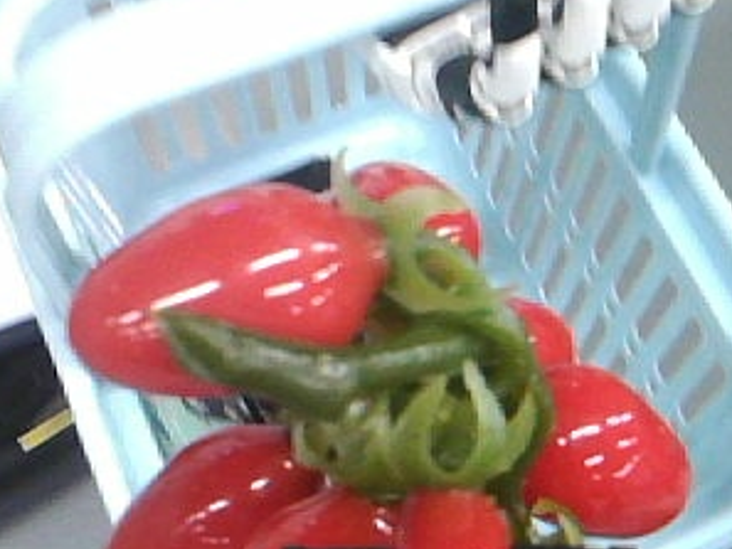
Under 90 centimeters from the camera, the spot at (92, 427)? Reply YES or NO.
YES.

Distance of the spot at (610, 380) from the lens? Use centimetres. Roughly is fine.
Roughly 16 centimeters.

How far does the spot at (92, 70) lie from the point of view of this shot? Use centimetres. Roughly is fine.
Roughly 32 centimeters.

